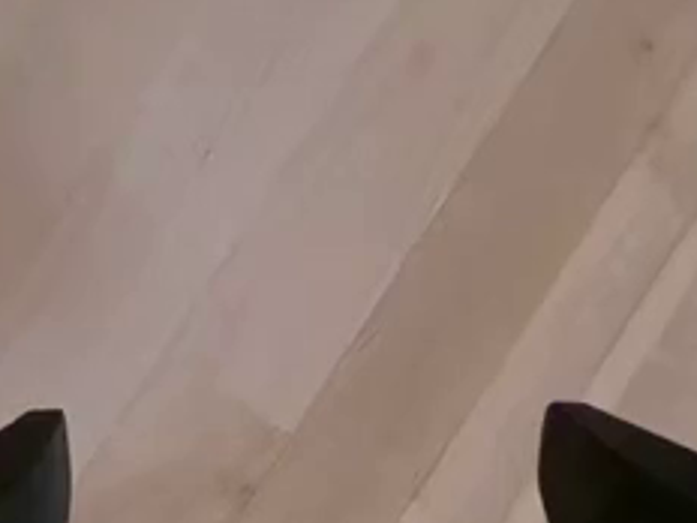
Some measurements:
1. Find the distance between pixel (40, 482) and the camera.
From the viewpoint of this photo, pixel (40, 482) is 0.091 metres away.
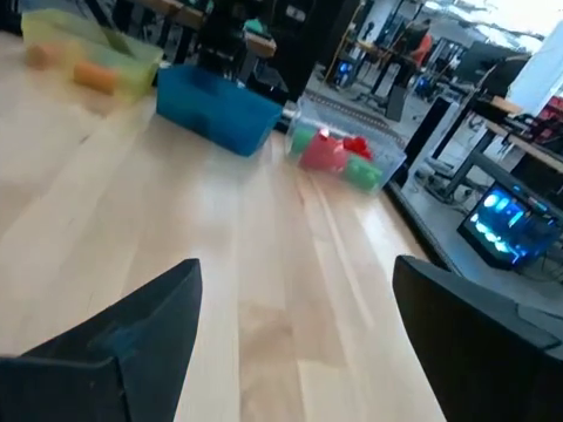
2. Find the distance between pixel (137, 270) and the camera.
From the viewpoint of this photo, pixel (137, 270) is 0.301 metres away.
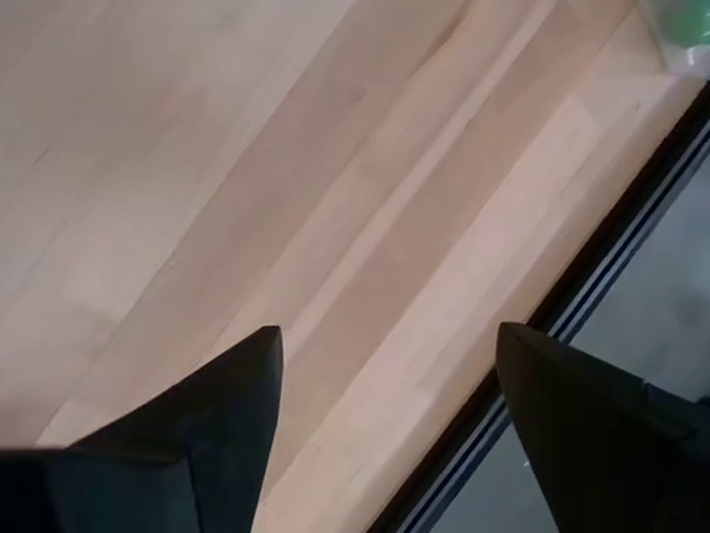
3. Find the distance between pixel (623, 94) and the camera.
From the viewpoint of this photo, pixel (623, 94) is 0.330 metres away.
